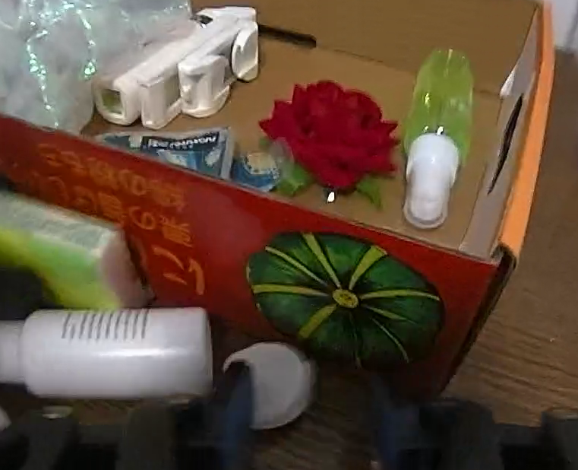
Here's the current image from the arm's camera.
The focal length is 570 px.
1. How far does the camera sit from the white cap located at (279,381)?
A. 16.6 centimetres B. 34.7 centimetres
A. 16.6 centimetres
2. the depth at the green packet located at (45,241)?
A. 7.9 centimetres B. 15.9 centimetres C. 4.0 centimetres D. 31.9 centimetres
B. 15.9 centimetres
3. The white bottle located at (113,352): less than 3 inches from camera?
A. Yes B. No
B. No
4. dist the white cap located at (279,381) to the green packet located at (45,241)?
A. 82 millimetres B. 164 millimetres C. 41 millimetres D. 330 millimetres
A. 82 millimetres
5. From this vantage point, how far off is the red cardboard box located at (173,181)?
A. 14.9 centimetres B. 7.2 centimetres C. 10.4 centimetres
A. 14.9 centimetres
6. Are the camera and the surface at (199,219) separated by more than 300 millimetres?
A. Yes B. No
B. No
